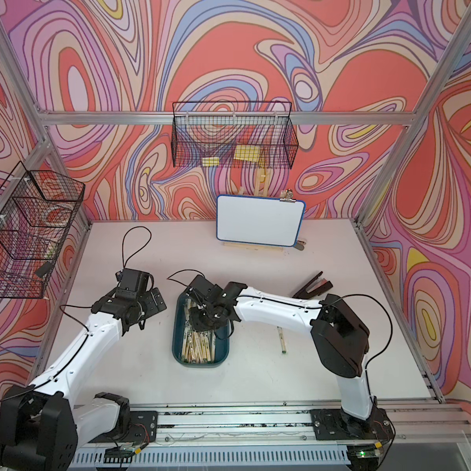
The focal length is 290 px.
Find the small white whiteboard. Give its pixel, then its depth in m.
(265, 220), 0.999 m
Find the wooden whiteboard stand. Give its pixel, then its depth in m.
(261, 183), 0.936 m
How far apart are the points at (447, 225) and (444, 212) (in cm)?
3.9
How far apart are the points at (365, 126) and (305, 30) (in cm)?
37.0
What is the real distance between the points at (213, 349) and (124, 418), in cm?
31.1
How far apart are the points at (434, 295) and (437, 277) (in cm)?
5.7
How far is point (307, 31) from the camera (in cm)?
77.0
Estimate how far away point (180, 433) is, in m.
0.741
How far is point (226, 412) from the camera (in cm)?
78.2
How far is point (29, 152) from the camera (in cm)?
89.2
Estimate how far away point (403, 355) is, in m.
0.882
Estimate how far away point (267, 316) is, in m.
0.574
